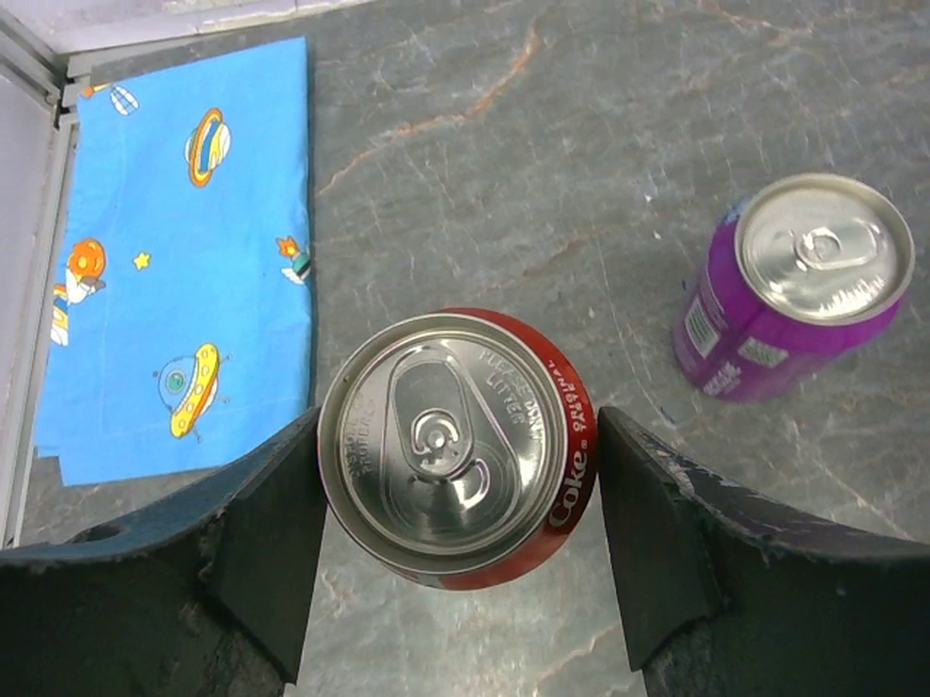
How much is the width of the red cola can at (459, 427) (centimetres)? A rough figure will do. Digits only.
6

